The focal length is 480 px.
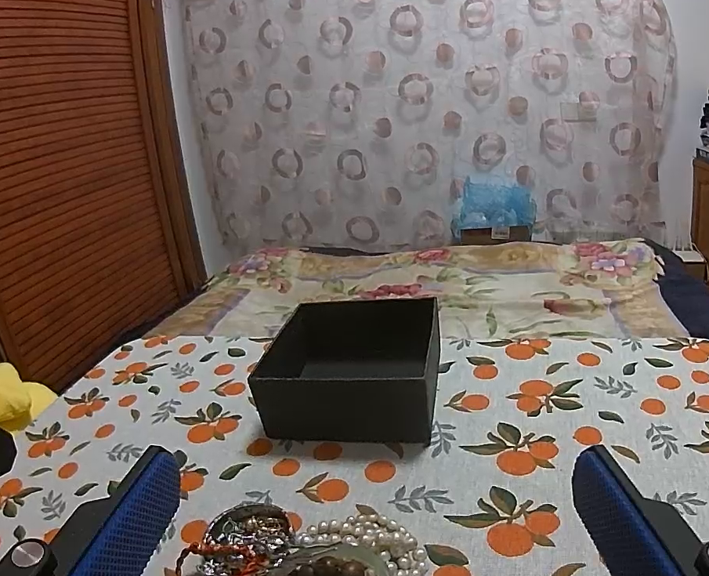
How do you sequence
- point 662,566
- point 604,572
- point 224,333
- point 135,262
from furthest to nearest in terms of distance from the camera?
point 135,262, point 224,333, point 604,572, point 662,566

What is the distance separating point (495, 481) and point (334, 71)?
2.12 metres

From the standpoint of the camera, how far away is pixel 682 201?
1.88m

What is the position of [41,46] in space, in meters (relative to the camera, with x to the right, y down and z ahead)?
(-0.765, -0.597, 0.885)

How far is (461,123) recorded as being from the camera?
2053mm

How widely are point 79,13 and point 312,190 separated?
4.758 feet

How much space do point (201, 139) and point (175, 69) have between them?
0.41 metres

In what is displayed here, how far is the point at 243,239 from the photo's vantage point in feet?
8.16

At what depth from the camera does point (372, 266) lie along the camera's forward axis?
154.2cm

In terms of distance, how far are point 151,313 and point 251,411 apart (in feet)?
3.59

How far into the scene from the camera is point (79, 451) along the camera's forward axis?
14.33 inches

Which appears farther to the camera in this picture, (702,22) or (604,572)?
(702,22)

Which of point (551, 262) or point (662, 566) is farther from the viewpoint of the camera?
point (551, 262)

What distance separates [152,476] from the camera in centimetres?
9.7

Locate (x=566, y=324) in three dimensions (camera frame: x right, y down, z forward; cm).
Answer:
(47.9, 7.9, 101.7)

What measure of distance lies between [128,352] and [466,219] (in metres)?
1.79

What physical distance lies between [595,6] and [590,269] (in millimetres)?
1300

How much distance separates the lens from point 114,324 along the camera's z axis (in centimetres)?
119.5

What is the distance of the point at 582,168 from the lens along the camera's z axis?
6.398 ft

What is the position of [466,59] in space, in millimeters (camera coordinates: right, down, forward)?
(484, -1023, 1938)

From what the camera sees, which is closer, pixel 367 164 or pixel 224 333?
pixel 224 333

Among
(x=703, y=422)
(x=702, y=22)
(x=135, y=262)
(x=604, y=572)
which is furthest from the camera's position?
(x=702, y=22)

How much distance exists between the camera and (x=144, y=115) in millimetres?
1308
